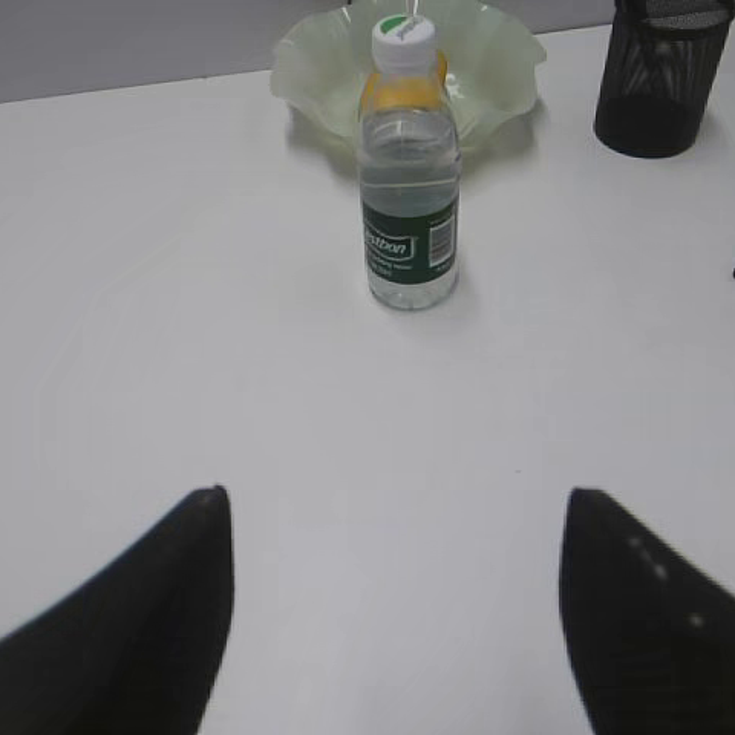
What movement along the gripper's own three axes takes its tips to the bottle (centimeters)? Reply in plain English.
The move is 1.3cm to the right, 2.1cm up and 30.7cm forward.
